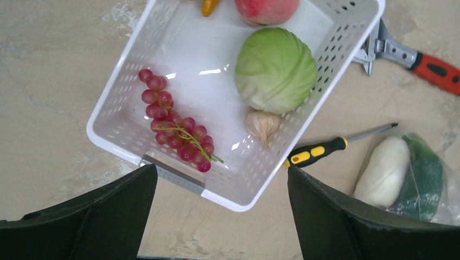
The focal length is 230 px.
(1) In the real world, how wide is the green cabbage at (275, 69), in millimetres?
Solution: 92mm.
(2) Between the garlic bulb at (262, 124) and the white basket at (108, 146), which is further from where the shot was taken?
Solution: The garlic bulb.
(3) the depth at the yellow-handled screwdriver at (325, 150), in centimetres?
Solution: 35.3cm.
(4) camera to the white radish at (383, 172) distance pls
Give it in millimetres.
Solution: 357mm.
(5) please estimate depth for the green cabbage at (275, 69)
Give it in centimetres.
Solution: 24.5cm.
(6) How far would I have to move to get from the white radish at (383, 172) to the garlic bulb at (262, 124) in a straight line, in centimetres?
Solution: 21.3cm.
